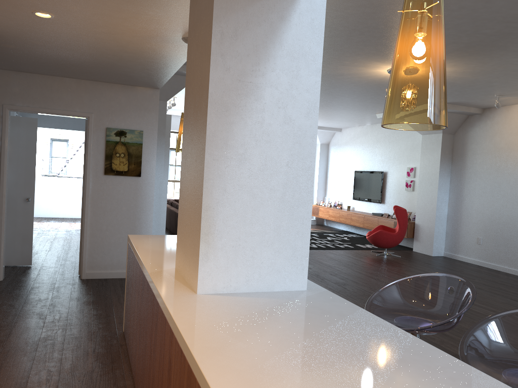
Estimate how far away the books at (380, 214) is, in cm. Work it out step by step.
Opposite edges: (371, 214), (389, 215)
Physical size ≈ 45.1 cm
Size in the image = √((389 - 371)² + (215 - 214)²) = 18 px
Focal length ≈ 450 px
Distance from the camera = focal length × physical size / size in the image = 450 × 45.1 / 18 = 1127.5 cm
